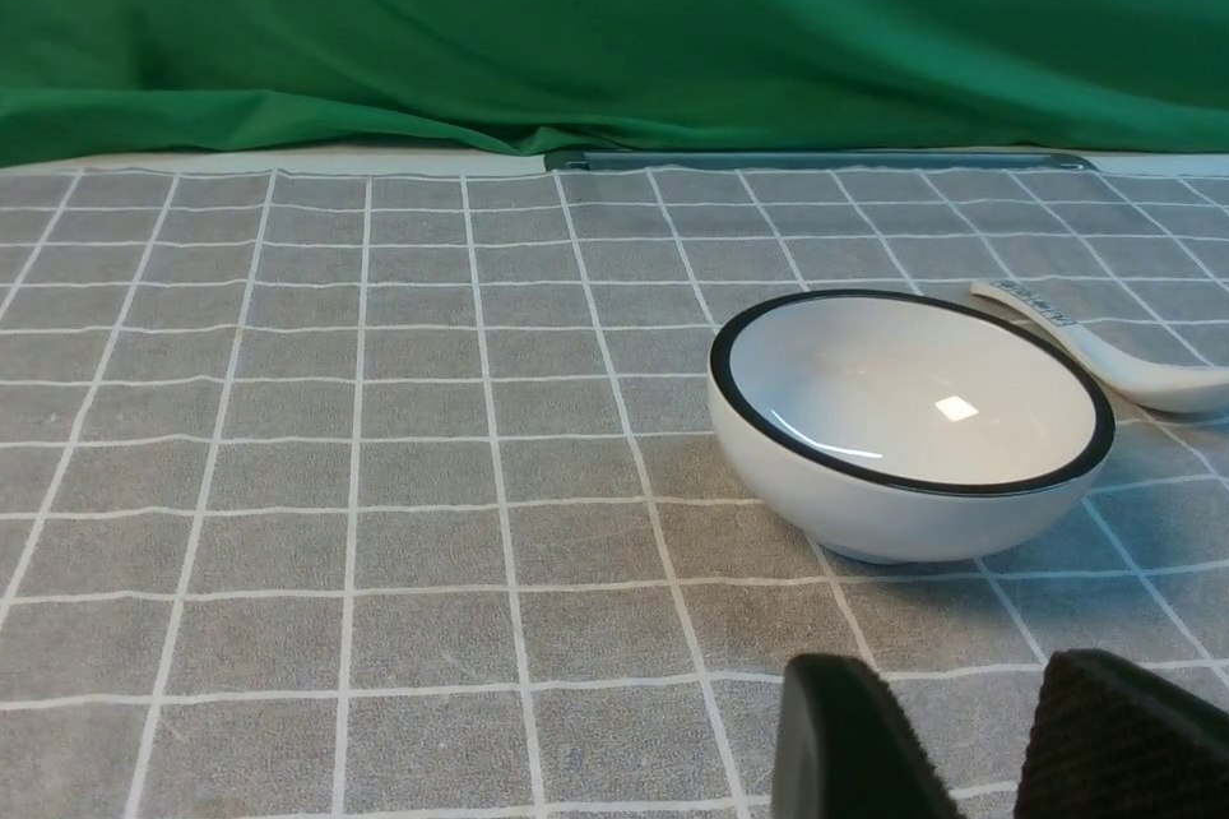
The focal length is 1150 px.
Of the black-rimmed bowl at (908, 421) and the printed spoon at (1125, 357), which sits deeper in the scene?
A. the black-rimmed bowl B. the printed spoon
B
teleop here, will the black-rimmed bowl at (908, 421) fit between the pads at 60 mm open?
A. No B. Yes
A
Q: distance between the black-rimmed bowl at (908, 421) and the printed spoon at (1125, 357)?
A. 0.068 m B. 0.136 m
B
